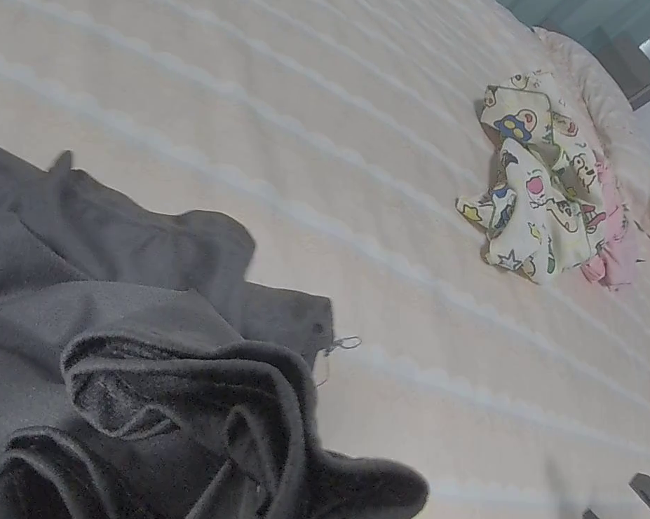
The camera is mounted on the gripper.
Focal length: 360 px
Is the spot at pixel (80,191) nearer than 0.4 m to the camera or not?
yes
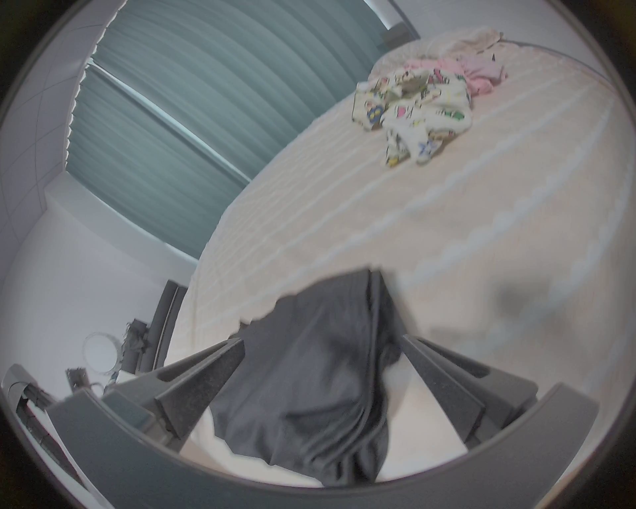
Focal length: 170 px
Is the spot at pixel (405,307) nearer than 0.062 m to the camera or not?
no
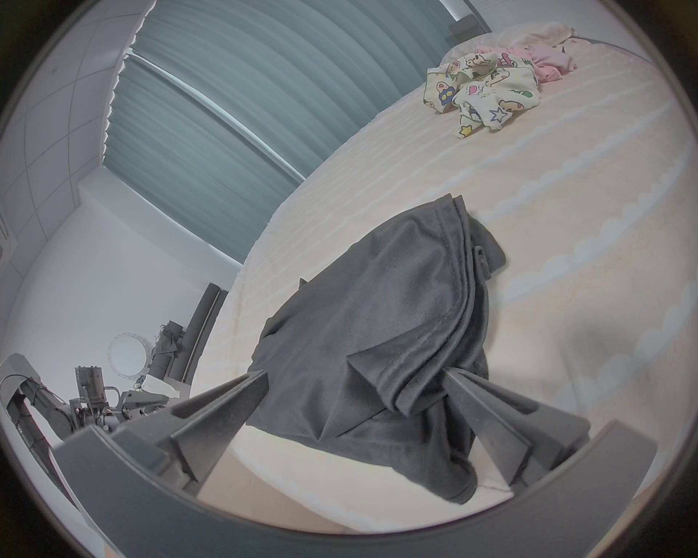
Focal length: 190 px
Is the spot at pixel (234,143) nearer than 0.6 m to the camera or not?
no
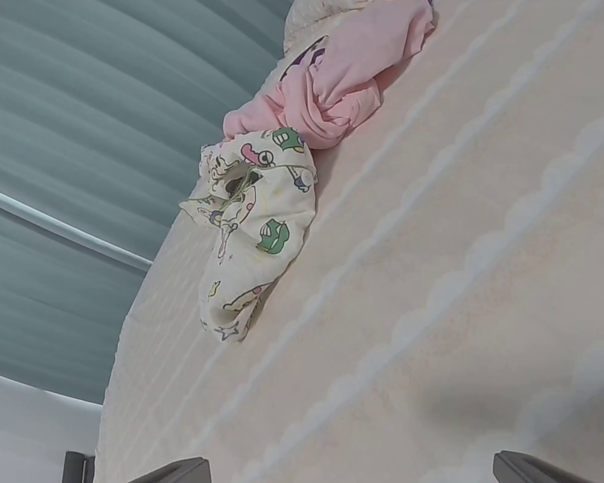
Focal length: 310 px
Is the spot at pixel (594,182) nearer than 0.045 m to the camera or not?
no
